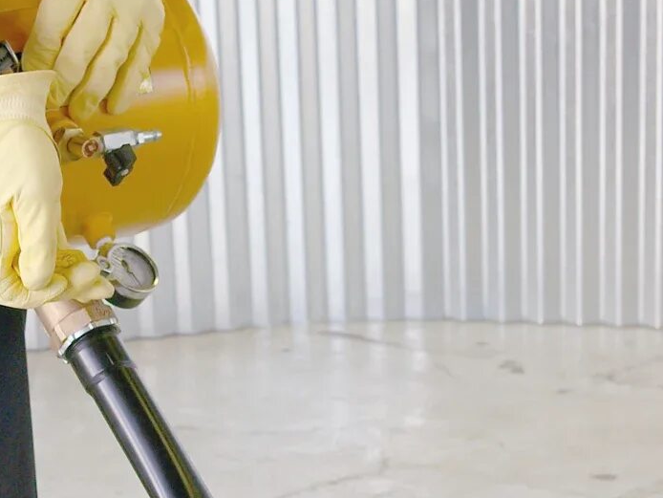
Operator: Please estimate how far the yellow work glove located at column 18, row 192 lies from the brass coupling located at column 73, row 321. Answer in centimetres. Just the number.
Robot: 12.3
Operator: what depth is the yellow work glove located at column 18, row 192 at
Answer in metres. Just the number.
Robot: 1.586
